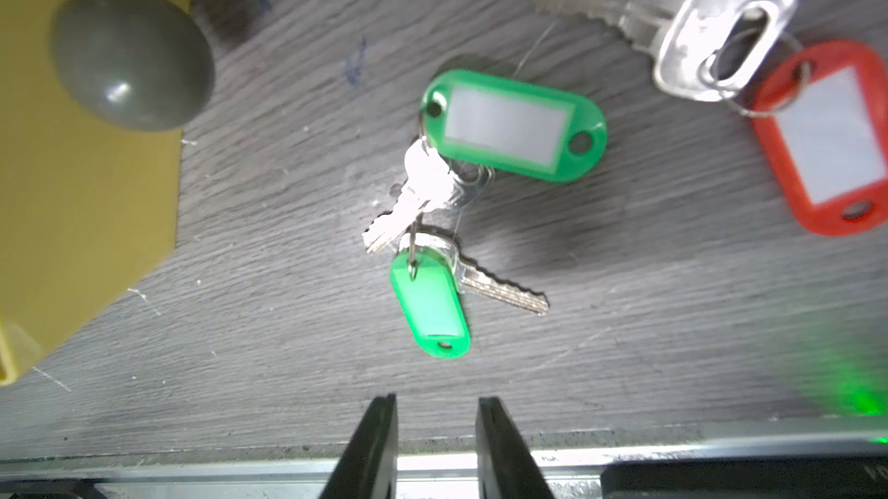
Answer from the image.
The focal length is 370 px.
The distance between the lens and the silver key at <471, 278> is 12.3 cm.
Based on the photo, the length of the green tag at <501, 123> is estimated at 4.8 cm.
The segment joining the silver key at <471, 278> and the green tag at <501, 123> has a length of 5.2 cm.
